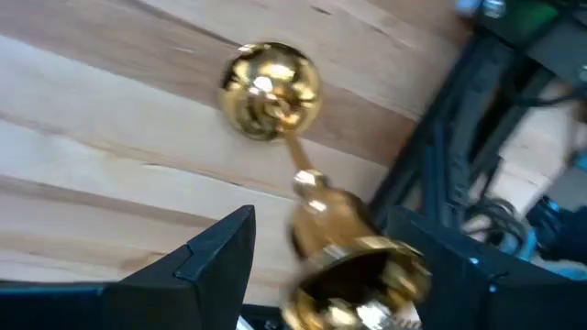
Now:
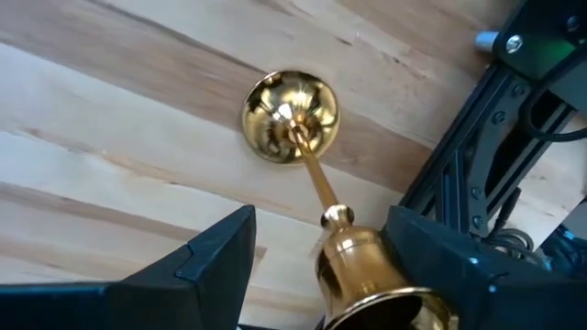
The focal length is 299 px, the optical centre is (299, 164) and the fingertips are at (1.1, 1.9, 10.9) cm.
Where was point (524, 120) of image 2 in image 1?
[505, 88]
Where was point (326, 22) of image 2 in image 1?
out of view
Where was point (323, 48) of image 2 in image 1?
[300, 18]
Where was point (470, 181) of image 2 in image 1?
[453, 151]
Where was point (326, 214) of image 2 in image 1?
[297, 177]
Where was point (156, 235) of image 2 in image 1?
[138, 217]
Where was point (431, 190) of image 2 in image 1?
[415, 162]
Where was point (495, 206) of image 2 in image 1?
[478, 175]
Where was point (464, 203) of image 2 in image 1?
[447, 175]
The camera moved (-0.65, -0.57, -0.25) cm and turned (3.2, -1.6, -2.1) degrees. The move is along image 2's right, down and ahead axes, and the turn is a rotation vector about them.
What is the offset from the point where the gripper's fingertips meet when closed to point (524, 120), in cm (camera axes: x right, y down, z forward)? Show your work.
Same point in image 1: (505, 88)
Lens distortion: small
With the camera's turn undone = (505, 88) rotated by (-3.2, 1.6, 2.1) degrees = (517, 112)
Disparity in y = 112 - 120 = -8 px, too small to triangulate
Estimated depth: about 20.9 cm
Right of the camera: about 15.9 cm
Down from the camera: about -3.1 cm
From the fingertips = (right, down, depth) - fingertips = (15.9, -3.1, 20.9) - (1.1, 1.9, 10.9) = (14.8, -5.0, 10.0) cm
Between the fingers? no
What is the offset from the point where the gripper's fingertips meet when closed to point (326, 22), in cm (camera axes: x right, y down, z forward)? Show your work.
Same point in image 1: out of view, so can't triangulate
Estimated depth: about 18.2 cm
Right of the camera = (x - centre x) * depth / focal length = (326 - 299) * 18.2 / 299 = 1.6 cm
Down from the camera = (y - centre y) * depth / focal length = (22 - 164) * 18.2 / 299 = -8.6 cm
From the fingertips = (right, down, depth) - fingertips = (1.6, -8.6, 18.2) - (1.1, 1.9, 10.9) = (0.5, -10.5, 7.3) cm
Between the fingers? no
